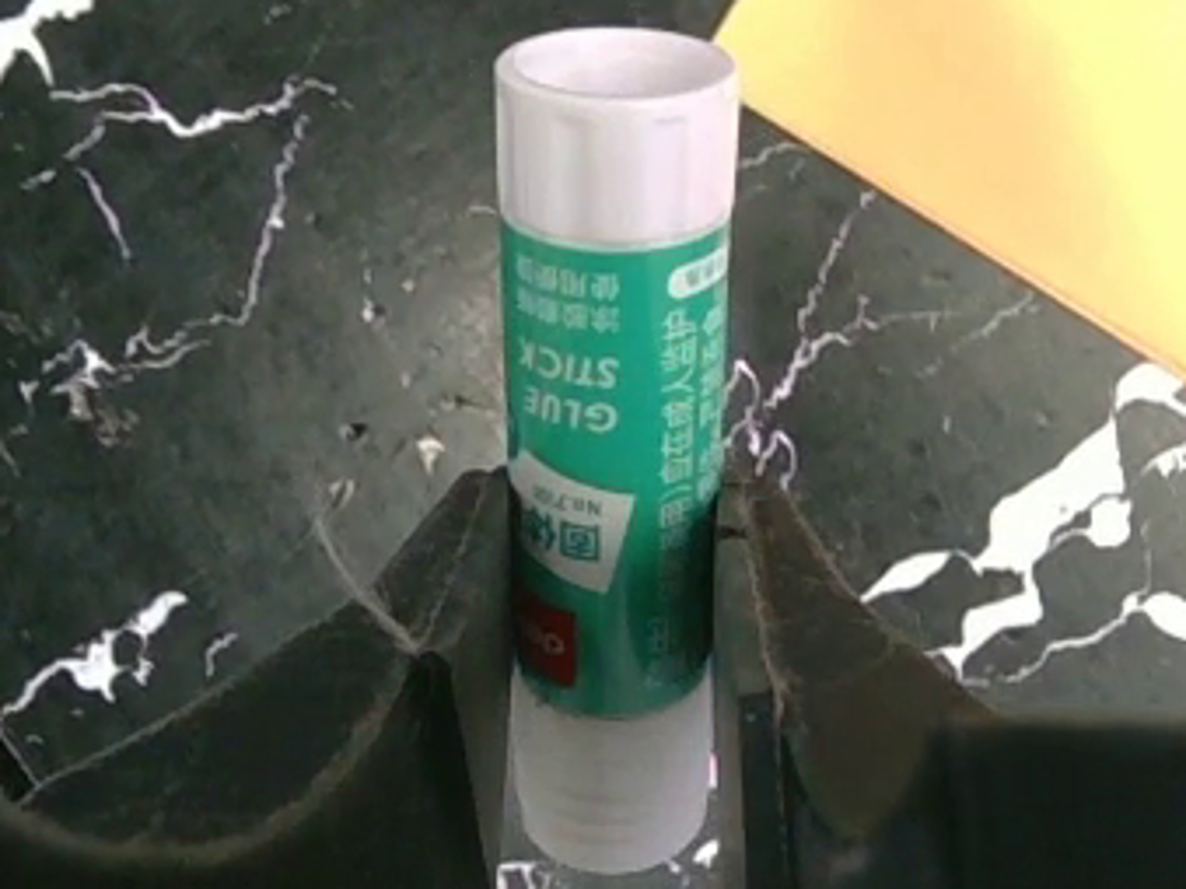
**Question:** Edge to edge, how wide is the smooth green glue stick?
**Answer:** ~0.7 inches

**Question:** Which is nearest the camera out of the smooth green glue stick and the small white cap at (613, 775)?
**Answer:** the smooth green glue stick

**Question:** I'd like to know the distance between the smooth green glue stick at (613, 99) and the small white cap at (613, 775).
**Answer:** ~2.6 inches

